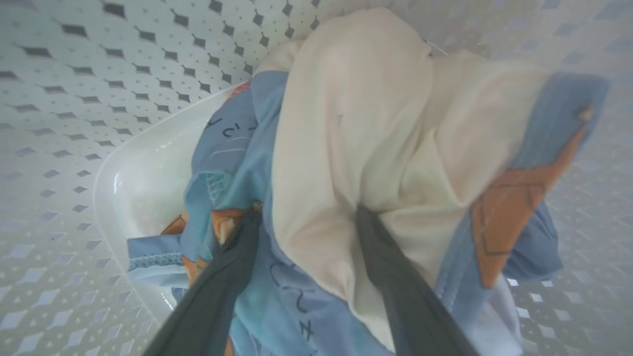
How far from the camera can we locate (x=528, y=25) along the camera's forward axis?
0.148 metres

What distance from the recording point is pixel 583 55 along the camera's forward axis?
0.501ft

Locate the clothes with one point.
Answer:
(356,163)

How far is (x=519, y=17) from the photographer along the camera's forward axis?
0.479 ft

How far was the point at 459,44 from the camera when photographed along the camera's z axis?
144 millimetres

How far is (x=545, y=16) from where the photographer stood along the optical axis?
5.81 inches
